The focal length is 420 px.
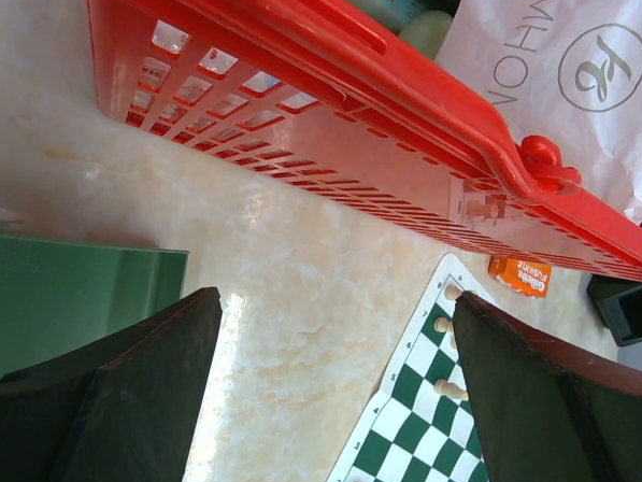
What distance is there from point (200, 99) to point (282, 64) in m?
0.09

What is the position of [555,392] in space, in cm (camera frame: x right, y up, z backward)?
(4.4, -2.9, -7.7)

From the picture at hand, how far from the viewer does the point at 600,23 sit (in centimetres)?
18.6

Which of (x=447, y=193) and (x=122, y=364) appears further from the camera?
(x=447, y=193)

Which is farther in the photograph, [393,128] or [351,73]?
[393,128]

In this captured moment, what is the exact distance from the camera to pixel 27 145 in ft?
0.84

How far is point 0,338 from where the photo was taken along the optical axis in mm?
248

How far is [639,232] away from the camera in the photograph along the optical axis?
0.19 metres

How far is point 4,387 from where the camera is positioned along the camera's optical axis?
6.5cm

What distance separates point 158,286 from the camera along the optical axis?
287 millimetres

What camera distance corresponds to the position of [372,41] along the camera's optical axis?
0.294 ft

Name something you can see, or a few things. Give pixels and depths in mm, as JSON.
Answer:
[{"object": "red basket", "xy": [304, 54], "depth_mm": 88}, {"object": "green tray", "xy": [68, 291], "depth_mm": 266}]

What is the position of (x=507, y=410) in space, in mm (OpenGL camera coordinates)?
(45, -41, -99)

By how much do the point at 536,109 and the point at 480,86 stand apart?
0.03m

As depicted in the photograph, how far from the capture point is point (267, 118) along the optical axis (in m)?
0.18

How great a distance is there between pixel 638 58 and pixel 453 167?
12.0 cm

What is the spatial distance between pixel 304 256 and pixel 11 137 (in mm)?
216

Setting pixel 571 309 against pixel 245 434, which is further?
pixel 571 309
